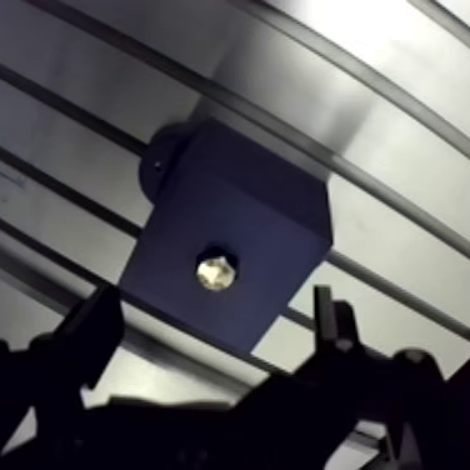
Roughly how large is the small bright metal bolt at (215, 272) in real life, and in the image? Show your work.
True size ≈ 1.8 cm
Edge pixels: (196, 272), (236, 272)
Size in pixels = 236 − 196 = 40 px
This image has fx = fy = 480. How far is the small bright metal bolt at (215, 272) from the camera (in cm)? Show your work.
Depth = focal length × true size ÷ size in pixels = 480 × 1.8 ÷ 40 = 21.6 cm
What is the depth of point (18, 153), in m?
0.256
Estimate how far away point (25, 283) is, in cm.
29.7
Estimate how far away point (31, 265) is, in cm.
29.9
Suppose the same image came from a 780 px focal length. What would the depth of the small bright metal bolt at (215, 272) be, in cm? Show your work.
Depth = focal length × true size ÷ size in pixels = 780 × 1.8 ÷ 40 = 35.1 cm
